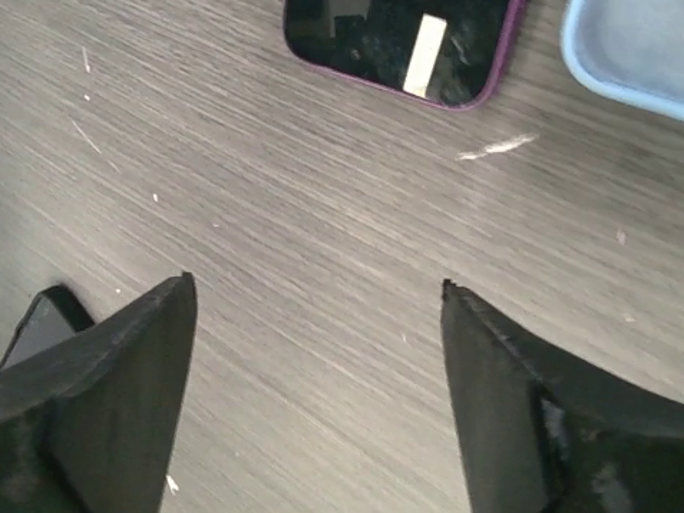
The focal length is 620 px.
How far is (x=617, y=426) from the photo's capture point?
0.066m

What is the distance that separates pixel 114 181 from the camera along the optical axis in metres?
0.288

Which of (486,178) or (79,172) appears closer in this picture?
(486,178)

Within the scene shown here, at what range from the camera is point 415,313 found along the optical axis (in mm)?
220

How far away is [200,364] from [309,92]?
0.524ft

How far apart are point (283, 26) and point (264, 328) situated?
130 millimetres

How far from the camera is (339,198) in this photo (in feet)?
0.716

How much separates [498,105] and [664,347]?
8.2cm

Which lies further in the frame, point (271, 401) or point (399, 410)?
point (271, 401)

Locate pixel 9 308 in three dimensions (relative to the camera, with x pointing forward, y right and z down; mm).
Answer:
(408, -222, 35)

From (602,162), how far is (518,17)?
0.145 feet

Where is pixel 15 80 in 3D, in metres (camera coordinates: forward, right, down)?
(0.301, -0.164, -0.088)

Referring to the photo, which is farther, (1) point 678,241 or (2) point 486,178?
(2) point 486,178

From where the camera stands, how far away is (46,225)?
1.115 feet

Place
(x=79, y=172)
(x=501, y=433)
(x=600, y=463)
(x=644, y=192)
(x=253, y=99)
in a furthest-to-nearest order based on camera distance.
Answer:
(x=79, y=172), (x=253, y=99), (x=644, y=192), (x=501, y=433), (x=600, y=463)

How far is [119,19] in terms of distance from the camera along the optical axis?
243 millimetres

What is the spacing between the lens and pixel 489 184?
185 mm

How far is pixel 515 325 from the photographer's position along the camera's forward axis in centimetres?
11.5

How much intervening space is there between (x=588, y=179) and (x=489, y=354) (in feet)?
0.274

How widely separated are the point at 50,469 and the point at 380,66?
5.48 inches

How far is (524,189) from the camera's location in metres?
0.180

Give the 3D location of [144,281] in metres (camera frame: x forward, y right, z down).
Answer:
(0.307, -0.099, 0.012)

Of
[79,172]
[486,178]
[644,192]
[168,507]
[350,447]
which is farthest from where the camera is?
[168,507]
